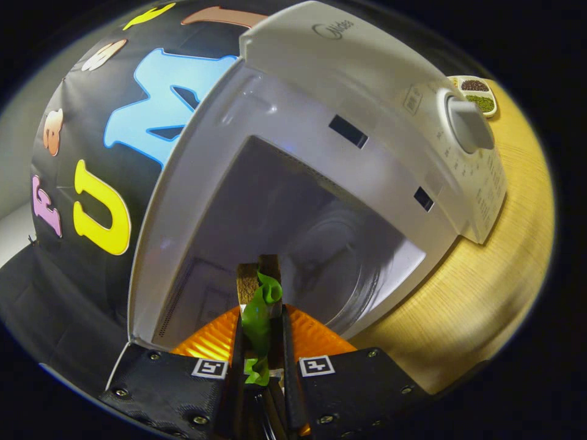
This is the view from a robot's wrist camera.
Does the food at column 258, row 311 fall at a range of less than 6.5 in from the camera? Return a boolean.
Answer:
True
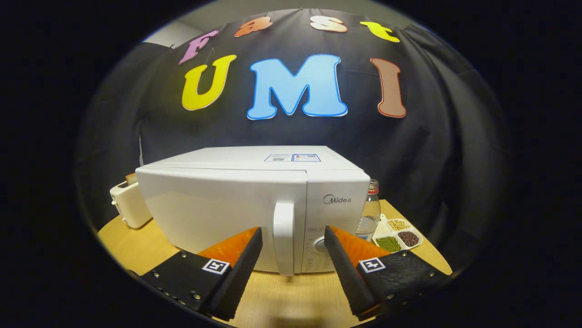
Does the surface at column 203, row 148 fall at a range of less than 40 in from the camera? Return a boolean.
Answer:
True
